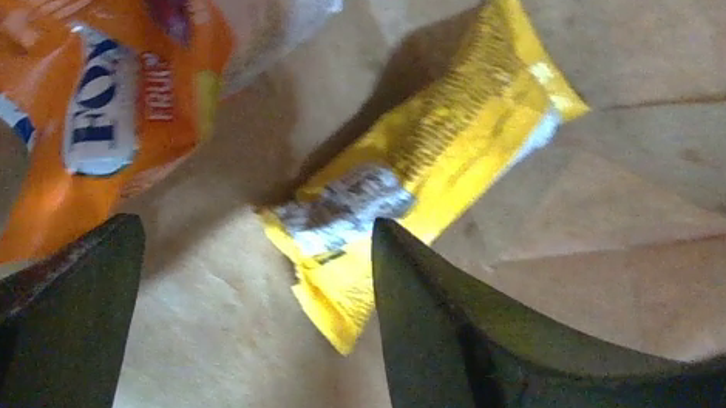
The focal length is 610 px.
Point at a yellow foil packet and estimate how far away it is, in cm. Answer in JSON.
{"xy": [433, 155], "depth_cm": 18.9}
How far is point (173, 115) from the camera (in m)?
0.13
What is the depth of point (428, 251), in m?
0.12
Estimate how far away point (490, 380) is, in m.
0.07
